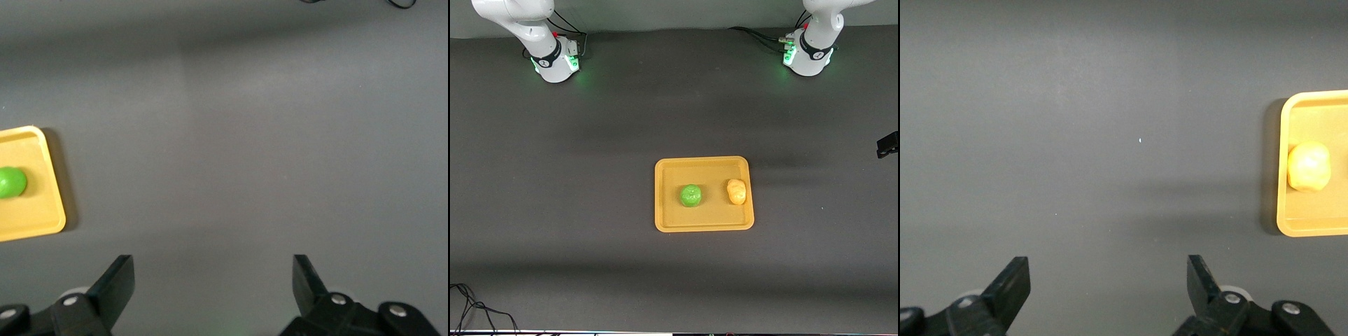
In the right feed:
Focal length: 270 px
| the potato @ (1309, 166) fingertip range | 439 mm |
